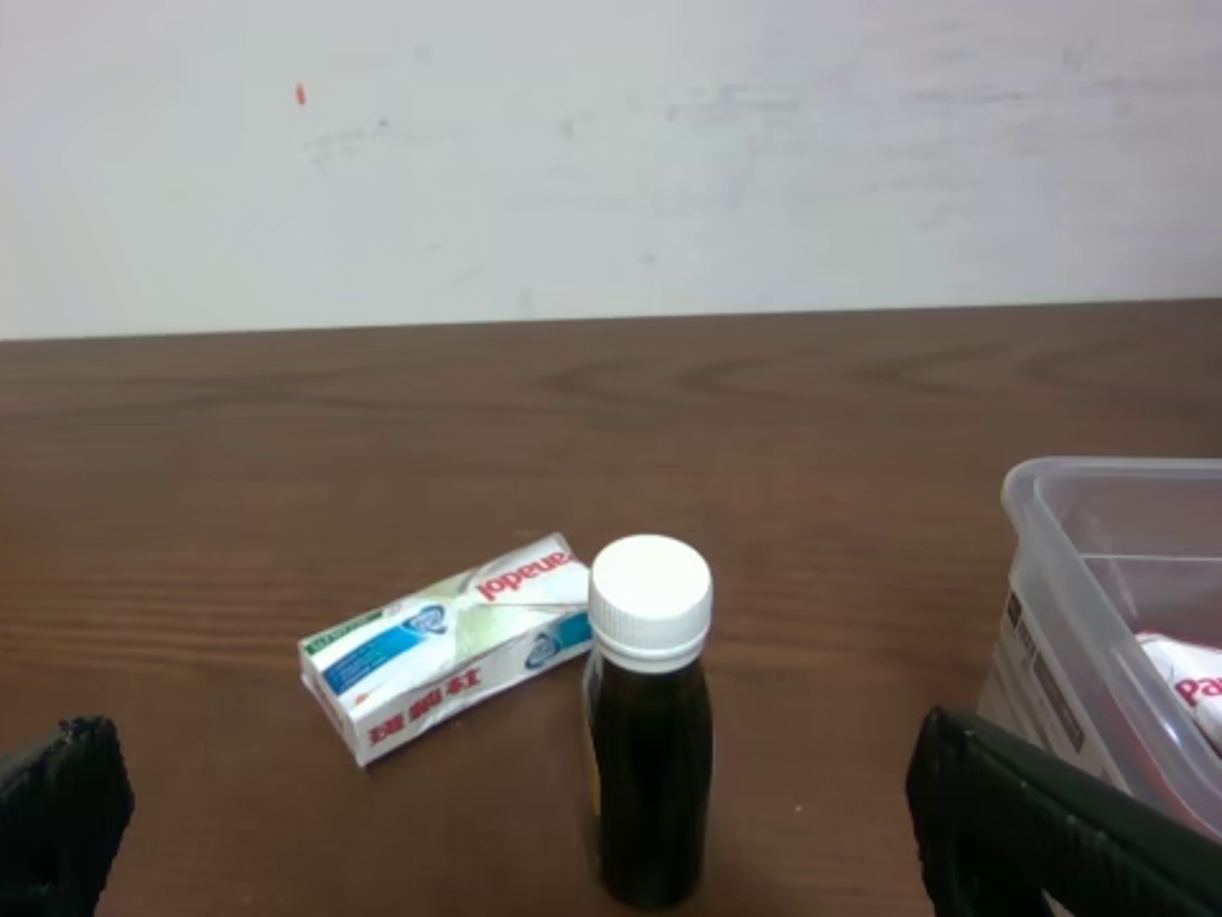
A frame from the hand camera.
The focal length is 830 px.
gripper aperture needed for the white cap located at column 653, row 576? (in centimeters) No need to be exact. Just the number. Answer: 3
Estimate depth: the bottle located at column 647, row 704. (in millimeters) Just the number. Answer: 199
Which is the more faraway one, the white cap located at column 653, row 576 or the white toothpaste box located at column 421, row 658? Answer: white toothpaste box
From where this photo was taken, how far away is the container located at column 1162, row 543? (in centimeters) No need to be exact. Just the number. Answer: 25
